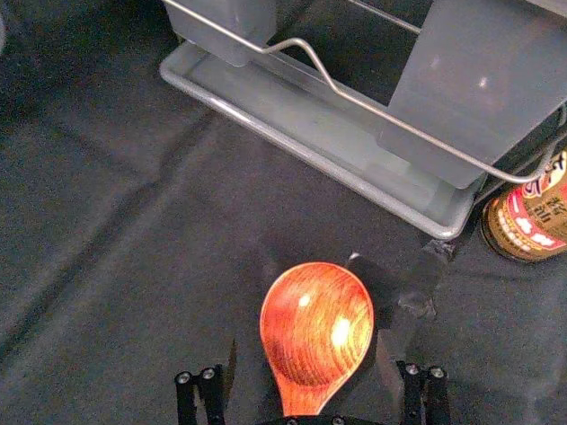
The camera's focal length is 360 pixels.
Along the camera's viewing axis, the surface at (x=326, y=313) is 20 cm out.
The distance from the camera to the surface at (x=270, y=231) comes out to 24 cm.
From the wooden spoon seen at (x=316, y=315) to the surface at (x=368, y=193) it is 9 cm.
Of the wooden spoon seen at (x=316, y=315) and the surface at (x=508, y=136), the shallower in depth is the surface at (x=508, y=136).
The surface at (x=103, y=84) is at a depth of 27 cm.
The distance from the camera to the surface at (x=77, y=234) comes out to 23 cm.
